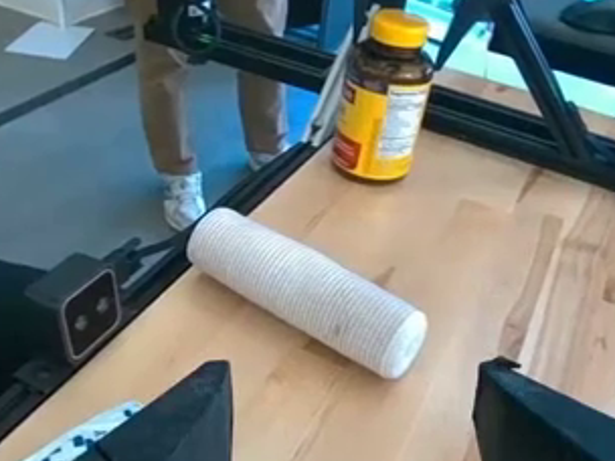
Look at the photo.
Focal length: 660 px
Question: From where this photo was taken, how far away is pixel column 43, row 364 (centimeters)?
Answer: approx. 36.2 cm

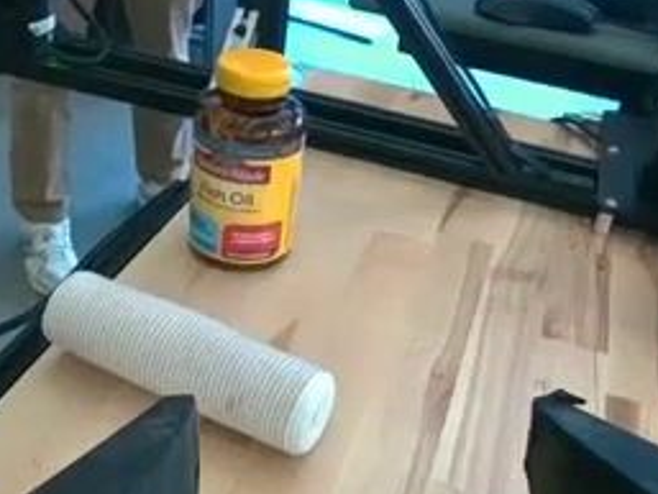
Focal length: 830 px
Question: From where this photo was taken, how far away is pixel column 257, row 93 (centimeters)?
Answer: approx. 51.1 cm

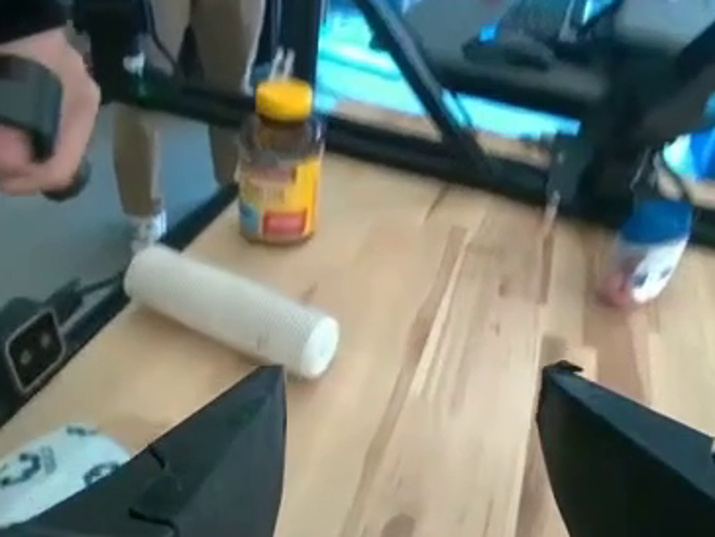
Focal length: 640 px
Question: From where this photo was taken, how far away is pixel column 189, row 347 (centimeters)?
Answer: approx. 46.5 cm

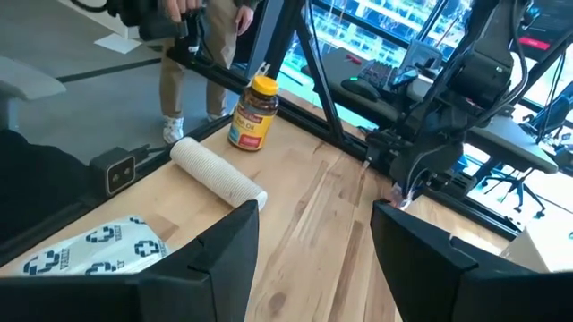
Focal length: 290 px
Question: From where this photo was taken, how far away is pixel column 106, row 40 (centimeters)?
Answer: approx. 252.6 cm

